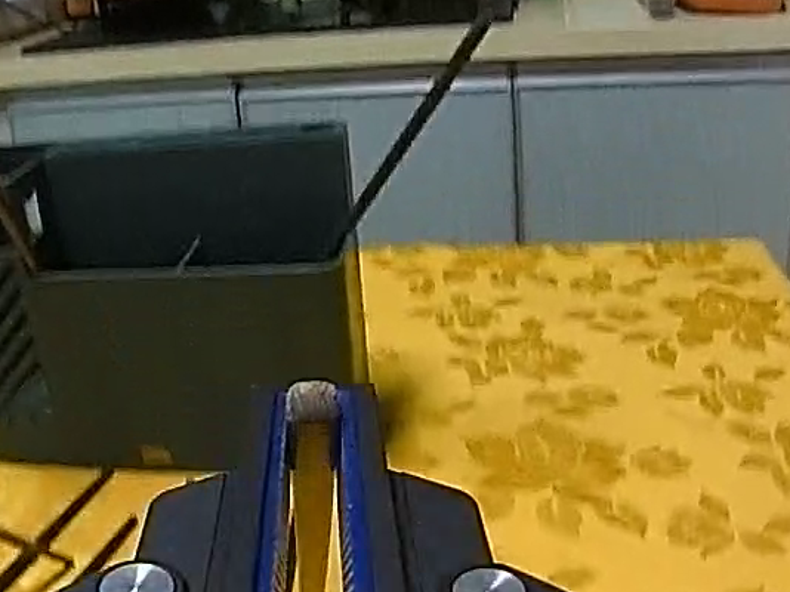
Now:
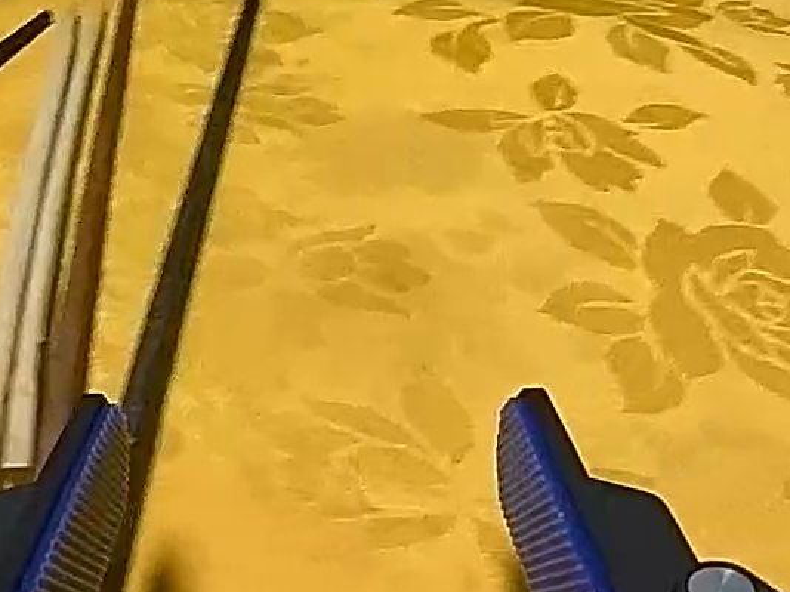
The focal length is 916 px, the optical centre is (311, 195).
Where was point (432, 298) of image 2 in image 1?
out of view
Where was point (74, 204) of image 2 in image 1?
out of view
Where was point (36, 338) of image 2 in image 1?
out of view
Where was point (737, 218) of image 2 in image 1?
out of view
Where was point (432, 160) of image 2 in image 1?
out of view
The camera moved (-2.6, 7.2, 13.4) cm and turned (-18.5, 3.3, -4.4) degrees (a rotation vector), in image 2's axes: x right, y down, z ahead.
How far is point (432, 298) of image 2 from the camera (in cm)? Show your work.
Same point in image 1: out of view, so can't triangulate
Estimated depth: about 19.3 cm
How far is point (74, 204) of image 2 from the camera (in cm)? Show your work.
Same point in image 1: out of view, so can't triangulate
Estimated depth: about 21.7 cm
